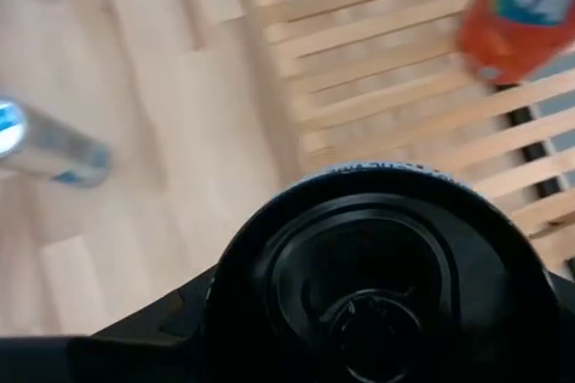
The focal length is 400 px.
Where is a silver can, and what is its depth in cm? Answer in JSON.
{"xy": [7, 137], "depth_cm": 27.3}
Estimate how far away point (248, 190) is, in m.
0.418
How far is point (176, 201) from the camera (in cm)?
40.9
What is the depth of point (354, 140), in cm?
26.4
